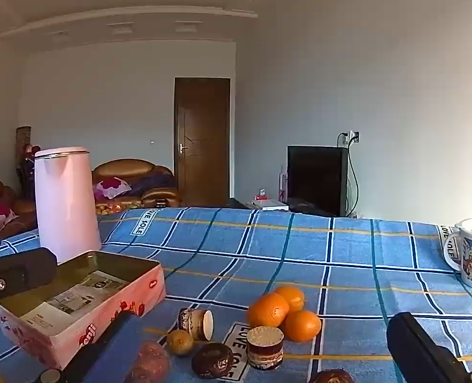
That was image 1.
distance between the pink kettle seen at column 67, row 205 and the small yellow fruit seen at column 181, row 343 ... 0.38m
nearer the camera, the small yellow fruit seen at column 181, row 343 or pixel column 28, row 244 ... the small yellow fruit seen at column 181, row 343
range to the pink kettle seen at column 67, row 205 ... 0.50m
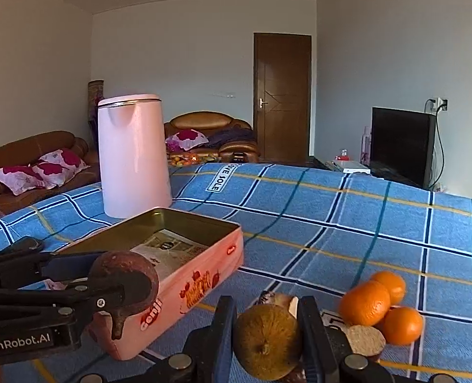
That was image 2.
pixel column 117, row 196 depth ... 0.51m
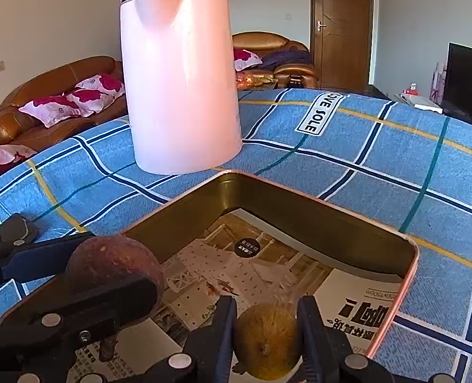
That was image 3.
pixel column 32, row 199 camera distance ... 0.30m
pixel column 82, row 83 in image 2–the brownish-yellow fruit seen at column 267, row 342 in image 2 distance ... 4.79m
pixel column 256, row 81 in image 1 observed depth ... 3.61m
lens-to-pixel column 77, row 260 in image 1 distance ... 0.40m
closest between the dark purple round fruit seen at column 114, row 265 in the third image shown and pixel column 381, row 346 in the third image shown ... the dark purple round fruit seen at column 114, row 265 in the third image shown
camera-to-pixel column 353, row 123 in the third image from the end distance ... 1.80m
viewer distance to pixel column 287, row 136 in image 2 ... 4.56m
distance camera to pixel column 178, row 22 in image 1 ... 3.63m
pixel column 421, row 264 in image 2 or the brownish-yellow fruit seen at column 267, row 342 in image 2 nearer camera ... the brownish-yellow fruit seen at column 267, row 342 in image 2
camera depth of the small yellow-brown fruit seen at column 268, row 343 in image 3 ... 0.09m
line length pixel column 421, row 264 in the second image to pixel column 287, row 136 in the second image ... 4.39m
